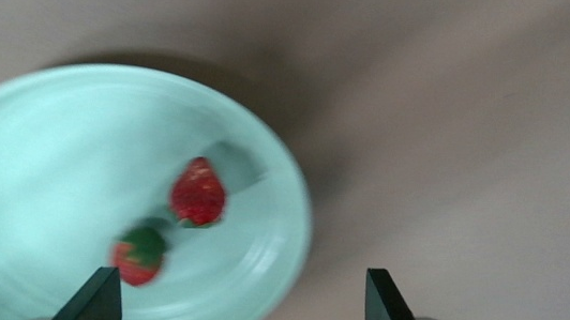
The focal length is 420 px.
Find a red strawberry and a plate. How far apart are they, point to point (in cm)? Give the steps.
Red strawberry: pixel (197, 195), depth ≈ 20.8 cm
Plate: pixel (61, 155), depth ≈ 21.6 cm
Gap in the image plane ≈ 7.5 cm
Depth gap = 21.6 − 20.8 = 0.8 cm
Total distance = √(gap in the image plane² + depth gap²) = √(7.5² + 0.8²) = 7.5 cm
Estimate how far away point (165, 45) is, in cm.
20.4
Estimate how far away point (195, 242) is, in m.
0.251
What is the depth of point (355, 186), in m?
0.256
